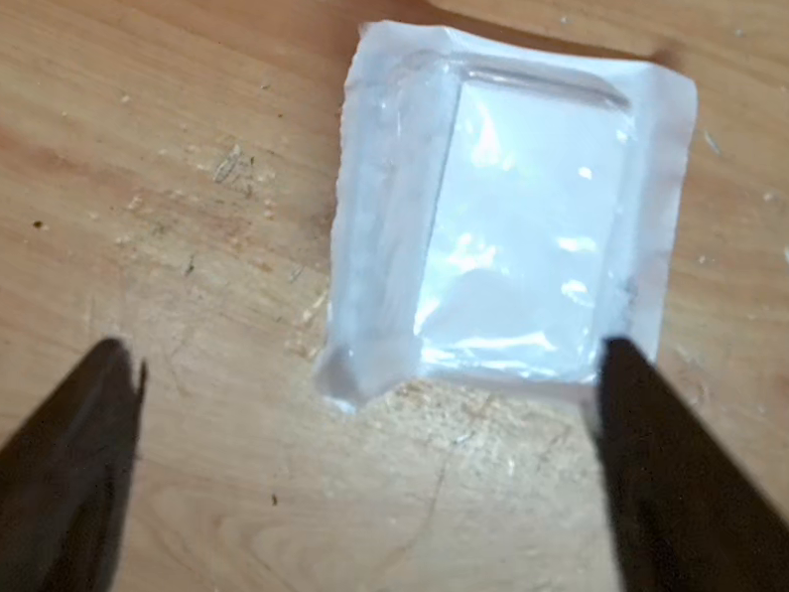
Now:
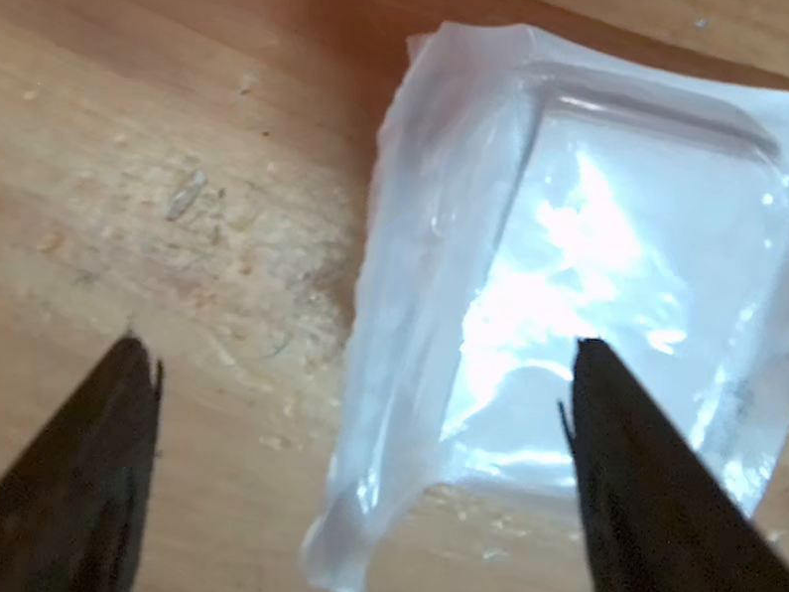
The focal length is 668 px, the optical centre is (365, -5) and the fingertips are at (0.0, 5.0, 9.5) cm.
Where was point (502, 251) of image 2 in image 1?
[445, 187]
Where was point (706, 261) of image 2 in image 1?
[584, 183]
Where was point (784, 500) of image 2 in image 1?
[680, 380]
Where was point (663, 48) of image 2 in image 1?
[540, 38]
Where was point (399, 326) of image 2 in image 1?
[372, 228]
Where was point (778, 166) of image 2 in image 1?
[625, 112]
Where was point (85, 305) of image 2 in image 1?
[160, 249]
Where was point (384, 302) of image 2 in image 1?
[359, 209]
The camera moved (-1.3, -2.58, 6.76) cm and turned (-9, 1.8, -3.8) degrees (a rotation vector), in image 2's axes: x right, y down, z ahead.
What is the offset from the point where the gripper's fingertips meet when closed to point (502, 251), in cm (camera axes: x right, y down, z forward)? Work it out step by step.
Same point in image 1: (445, 187)
Lens distortion: small
With the camera's turn undone = (445, 187) rotated by (9, -1.8, 3.8) degrees = (413, 81)
Parallax in y = 81 − 251 = -170 px
Pixels from centre = 81 − (-5) = 86 px
Depth = (focal length × move down − pixels from centre × move ahead) ÷ parallax = (668 × (-2.58) − 86 × 6.76) ÷ (-170) = (-1723.44 − 581.36) ÷ (-170) = -2304.8 ÷ (-170) = 13.6 cm
Right of the camera ≈ 2.8 cm
Down from the camera ≈ 4.9 cm
Offset = (right, down, depth) − fingertips = (2.8, 4.9, 13.6) − (0.0, 5.0, 9.5) = (2.8, -0.1, 4.1) cm
Is that point where the fingertips would close? no
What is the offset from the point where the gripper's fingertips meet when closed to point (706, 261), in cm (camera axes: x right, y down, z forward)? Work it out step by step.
Same point in image 1: (584, 183)
Lens distortion: small
With the camera's turn undone = (584, 183) rotated by (9, -1.8, 3.8) degrees = (545, 85)
Parallax in y = 85 − 261 = -176 px
Pixels from centre = 85 − (-5) = 90 px
Depth = (focal length × move down − pixels from centre × move ahead) ÷ parallax = (668 × (-2.58) − 90 × 6.76) ÷ (-176) = (-1723.44 − 608.4) ÷ (-176) = -2331.84 ÷ (-176) = 13.2 cm
Right of the camera ≈ 6.7 cm
Down from the camera ≈ 4.9 cm
Offset = (right, down, depth) − fingertips = (6.7, 4.9, 13.2) − (0.0, 5.0, 9.5) = (6.7, -0.1, 3.7) cm
Is that point where the fingertips would close? no
